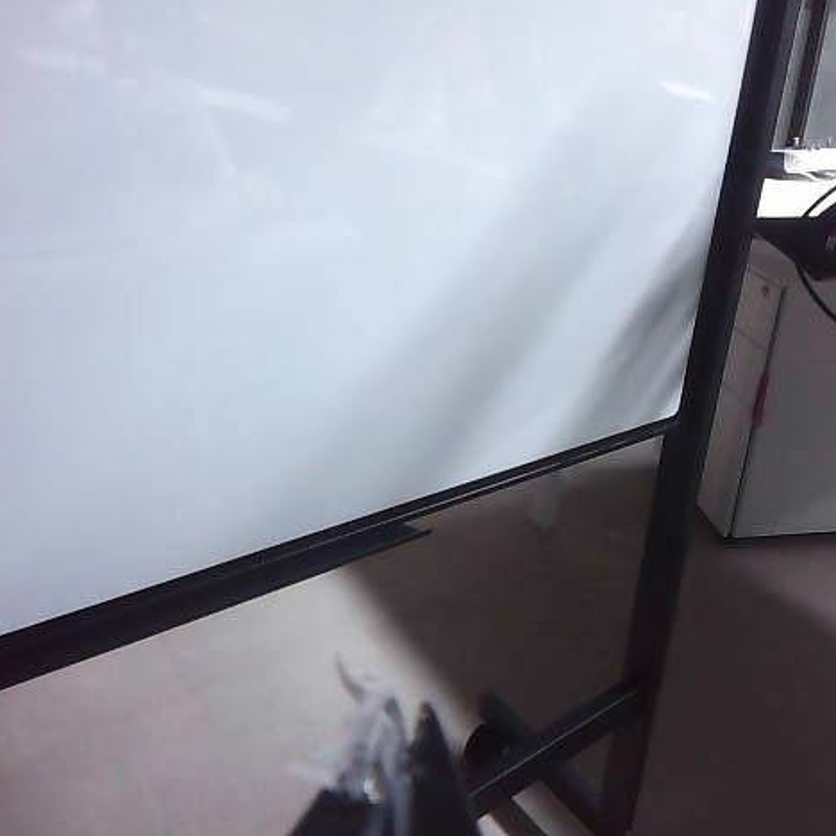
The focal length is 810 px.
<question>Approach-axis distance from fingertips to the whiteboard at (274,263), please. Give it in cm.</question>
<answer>36.6 cm</answer>
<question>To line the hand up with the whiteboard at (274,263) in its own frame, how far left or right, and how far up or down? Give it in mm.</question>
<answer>left by 109 mm, down by 67 mm</answer>
